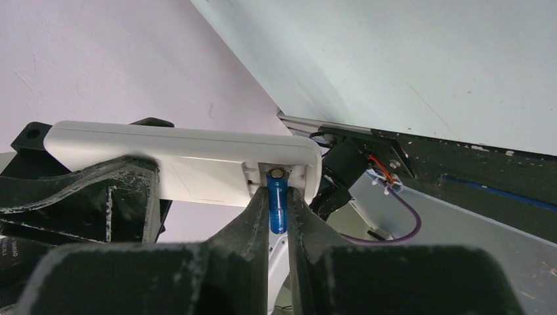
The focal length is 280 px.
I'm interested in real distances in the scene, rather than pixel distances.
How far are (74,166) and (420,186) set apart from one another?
1.284 feet

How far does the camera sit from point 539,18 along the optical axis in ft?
0.47

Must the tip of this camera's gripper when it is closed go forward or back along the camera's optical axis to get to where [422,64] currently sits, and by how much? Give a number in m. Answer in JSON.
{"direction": "forward", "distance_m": 0.078}

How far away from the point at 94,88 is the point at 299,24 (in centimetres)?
47.2

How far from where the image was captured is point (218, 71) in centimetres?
64.9

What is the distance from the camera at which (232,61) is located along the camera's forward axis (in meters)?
0.66

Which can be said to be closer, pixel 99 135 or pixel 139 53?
pixel 99 135

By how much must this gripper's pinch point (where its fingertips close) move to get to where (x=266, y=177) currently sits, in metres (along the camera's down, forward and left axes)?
(-0.008, -0.016, 0.006)

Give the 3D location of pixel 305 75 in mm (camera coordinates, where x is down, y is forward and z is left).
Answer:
(-122, 411, -36)

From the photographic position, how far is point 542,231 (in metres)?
0.26

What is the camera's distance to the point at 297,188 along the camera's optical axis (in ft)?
0.45

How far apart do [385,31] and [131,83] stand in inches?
21.32

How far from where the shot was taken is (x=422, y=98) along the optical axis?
256 millimetres

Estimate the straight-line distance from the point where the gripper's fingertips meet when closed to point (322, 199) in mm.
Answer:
256

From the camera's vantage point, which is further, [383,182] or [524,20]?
[383,182]

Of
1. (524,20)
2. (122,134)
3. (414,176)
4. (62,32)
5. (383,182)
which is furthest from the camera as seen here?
(62,32)

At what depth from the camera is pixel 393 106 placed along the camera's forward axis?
11.89 inches

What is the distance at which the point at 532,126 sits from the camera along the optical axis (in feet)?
0.63

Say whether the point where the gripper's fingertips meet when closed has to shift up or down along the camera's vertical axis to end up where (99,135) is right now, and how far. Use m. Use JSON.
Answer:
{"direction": "up", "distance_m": 0.028}

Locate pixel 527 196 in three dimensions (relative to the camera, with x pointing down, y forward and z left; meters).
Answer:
(0.034, 0.247, -0.218)

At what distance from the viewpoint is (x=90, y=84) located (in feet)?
1.86

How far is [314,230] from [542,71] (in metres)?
0.18

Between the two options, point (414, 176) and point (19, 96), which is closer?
point (414, 176)

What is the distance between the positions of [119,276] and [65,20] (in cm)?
69.1

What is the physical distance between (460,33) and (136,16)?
60.1 cm

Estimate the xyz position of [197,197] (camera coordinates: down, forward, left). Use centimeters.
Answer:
(2.2, 15.5, 4.6)

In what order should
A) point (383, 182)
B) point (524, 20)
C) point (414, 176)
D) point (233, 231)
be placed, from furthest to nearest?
point (383, 182) > point (414, 176) > point (524, 20) > point (233, 231)
